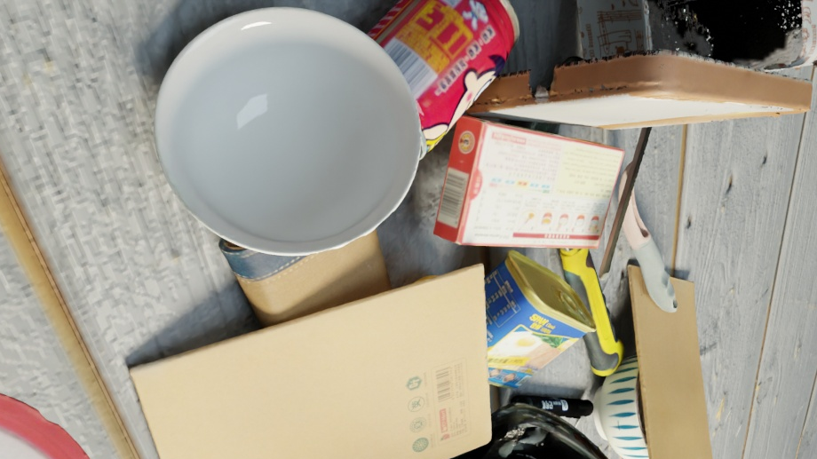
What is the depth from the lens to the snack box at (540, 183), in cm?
55.6
